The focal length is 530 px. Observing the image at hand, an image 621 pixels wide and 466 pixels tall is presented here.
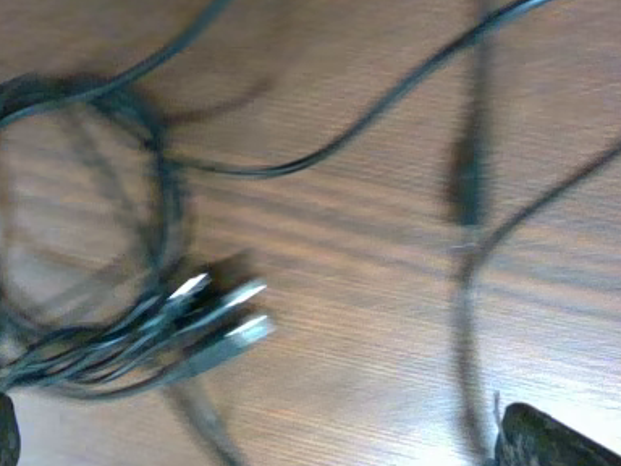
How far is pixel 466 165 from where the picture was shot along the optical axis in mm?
200

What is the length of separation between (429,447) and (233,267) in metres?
0.105

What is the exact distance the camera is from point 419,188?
0.202 meters

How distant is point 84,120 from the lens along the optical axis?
0.692 feet

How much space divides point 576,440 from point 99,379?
197mm

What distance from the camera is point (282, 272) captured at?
0.210 meters

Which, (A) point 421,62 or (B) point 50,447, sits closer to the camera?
(A) point 421,62

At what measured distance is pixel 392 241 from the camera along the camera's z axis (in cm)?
20.5

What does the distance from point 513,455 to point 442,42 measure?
0.150 m

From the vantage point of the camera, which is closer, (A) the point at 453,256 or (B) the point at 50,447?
(A) the point at 453,256

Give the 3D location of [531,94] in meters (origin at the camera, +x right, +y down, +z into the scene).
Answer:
(0.078, -0.050, 0.195)

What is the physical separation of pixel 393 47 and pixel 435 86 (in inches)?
0.83

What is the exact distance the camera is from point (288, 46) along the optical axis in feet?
0.659

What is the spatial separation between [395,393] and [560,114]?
0.121 m

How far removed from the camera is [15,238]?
219 millimetres

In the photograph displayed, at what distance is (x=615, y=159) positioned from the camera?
195 millimetres

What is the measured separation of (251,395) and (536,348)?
11.2 cm

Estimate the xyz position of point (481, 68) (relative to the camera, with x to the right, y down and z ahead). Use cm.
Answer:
(6.1, -5.9, 19.6)

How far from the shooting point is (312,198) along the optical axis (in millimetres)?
206

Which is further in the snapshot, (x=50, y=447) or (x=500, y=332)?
(x=50, y=447)

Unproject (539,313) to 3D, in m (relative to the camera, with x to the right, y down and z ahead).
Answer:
(0.084, 0.030, 0.203)
